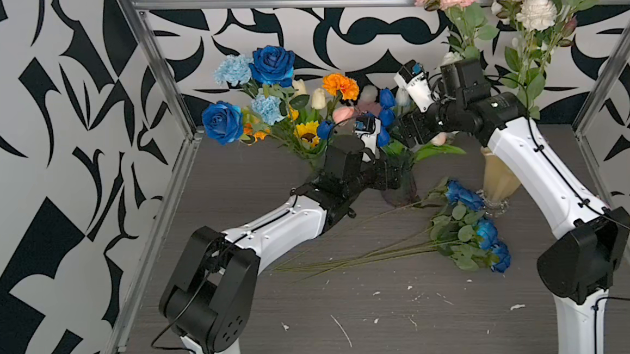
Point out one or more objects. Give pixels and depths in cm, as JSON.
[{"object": "blue rose low", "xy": [486, 256], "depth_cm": 93.2}, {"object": "blue rose", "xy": [455, 192], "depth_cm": 102.5}, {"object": "mixed sunflower bouquet", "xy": [260, 94], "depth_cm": 66.8}]
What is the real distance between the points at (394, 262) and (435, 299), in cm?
12.2
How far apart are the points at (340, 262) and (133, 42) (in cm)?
73.2
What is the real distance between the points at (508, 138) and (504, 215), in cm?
48.9
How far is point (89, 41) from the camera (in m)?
0.834
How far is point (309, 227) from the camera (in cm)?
62.8
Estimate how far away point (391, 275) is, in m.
0.940
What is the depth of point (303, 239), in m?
0.632
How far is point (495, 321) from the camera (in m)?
0.879
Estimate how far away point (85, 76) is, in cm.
82.6
